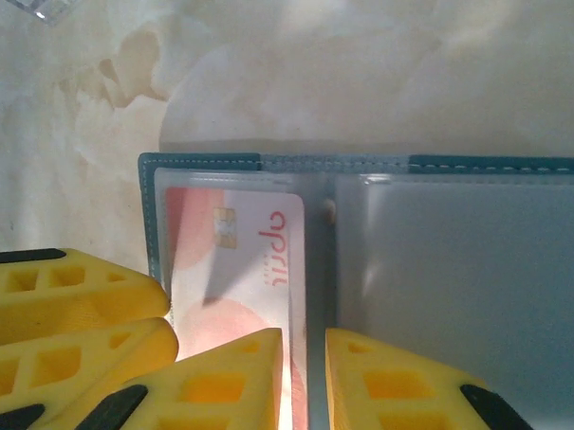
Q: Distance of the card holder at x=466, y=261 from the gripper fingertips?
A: Around 44 millimeters to the card holder at x=466, y=261.
